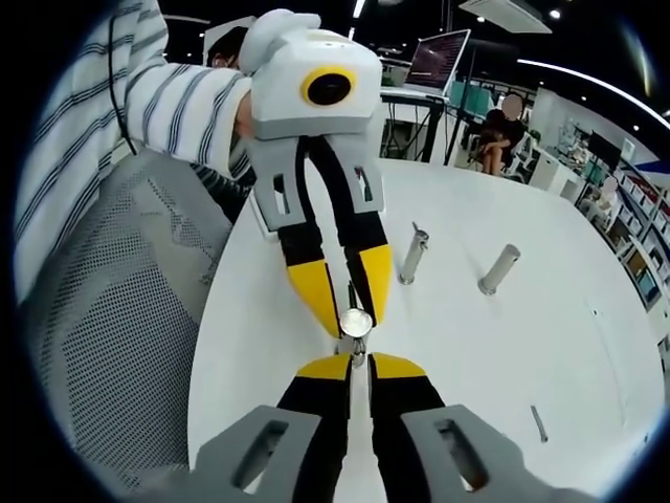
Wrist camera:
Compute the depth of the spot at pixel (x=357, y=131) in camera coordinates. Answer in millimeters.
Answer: 134 millimeters
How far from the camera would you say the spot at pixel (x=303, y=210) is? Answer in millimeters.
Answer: 120 millimeters
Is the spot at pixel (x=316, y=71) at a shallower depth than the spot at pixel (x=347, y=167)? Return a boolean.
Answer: True
